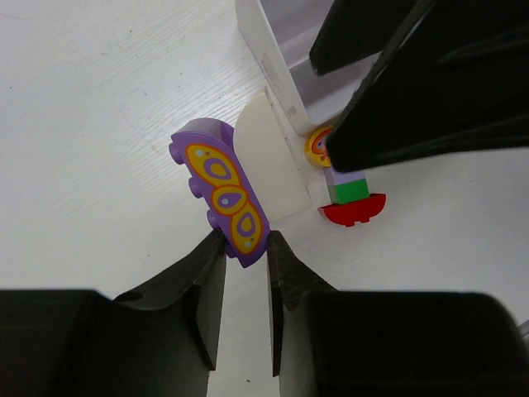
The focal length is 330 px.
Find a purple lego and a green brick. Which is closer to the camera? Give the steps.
Purple lego: at (202, 144), depth ≈ 12.1 cm
Green brick: at (355, 190), depth ≈ 31.9 cm
Comparison: 12.1 < 31.9
Answer: purple lego
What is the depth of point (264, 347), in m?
0.354
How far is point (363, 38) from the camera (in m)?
0.148
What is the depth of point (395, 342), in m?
0.031
